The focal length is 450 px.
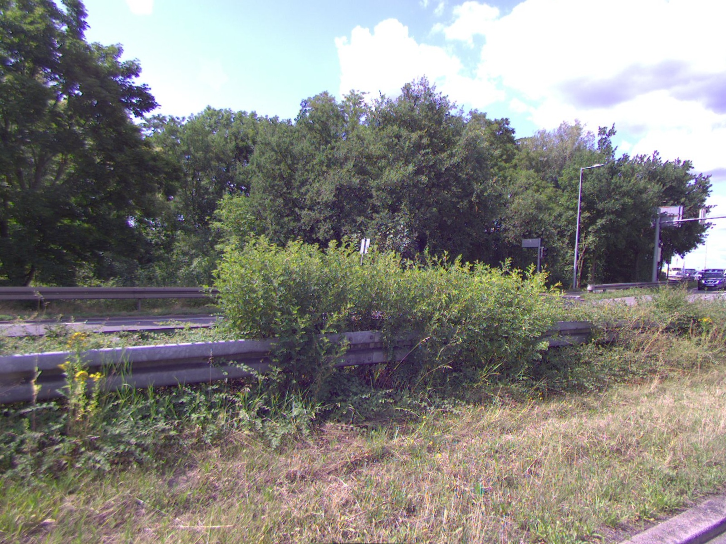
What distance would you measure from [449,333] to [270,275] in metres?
1.87

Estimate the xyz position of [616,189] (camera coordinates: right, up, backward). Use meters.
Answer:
(18.76, 5.86, -32.98)

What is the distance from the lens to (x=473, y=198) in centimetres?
2258

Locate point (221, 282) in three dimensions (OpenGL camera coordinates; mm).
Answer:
(-1116, -79, -3523)

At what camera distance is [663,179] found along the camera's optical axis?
40.4 meters

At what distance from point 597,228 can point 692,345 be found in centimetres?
3068

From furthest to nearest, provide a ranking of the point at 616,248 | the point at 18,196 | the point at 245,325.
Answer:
the point at 616,248, the point at 18,196, the point at 245,325

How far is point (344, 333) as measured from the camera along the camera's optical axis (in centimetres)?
399

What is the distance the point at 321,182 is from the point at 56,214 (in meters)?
11.1

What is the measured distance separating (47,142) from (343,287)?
497 inches

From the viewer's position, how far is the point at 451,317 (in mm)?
4340

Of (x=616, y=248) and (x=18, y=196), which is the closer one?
(x=18, y=196)

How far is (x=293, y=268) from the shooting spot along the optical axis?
3.85 metres

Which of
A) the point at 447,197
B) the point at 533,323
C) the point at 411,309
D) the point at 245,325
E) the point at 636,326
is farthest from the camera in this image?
the point at 447,197

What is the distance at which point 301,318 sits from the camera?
12.3ft

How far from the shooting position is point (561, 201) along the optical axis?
38.2m

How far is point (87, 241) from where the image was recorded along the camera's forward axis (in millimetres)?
15568

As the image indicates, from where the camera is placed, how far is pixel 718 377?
225 inches

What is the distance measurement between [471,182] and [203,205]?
28.5 metres

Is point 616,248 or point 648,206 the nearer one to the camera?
point 648,206

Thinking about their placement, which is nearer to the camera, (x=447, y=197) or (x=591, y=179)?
(x=447, y=197)

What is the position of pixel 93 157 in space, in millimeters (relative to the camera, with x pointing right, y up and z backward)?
(-9343, 3809, -15582)

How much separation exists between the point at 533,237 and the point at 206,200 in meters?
27.5
